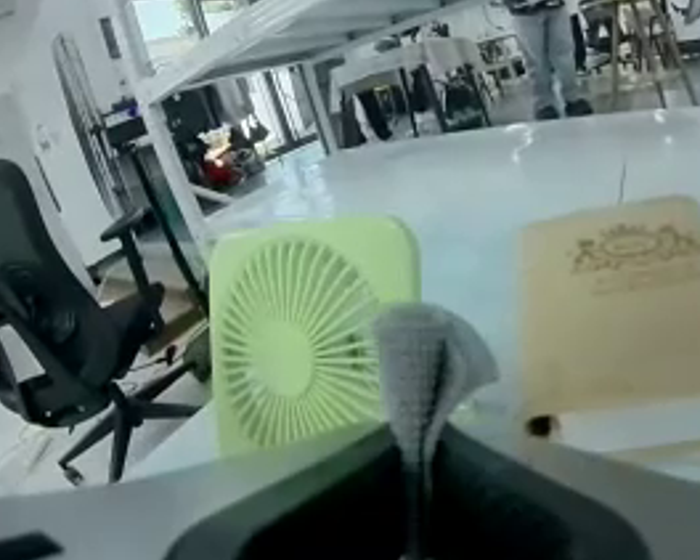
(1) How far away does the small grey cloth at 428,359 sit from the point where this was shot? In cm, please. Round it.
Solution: It's about 10 centimeters away.
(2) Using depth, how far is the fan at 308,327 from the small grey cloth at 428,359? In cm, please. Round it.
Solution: It comes to 10 centimeters.
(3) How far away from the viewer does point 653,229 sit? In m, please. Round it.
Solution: The camera is 0.25 meters from point 653,229.
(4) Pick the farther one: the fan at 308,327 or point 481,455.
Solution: Farther: the fan at 308,327
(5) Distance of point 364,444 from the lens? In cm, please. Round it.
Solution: About 9 centimeters.
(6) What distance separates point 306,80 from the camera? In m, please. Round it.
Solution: Maybe 1.30 meters.
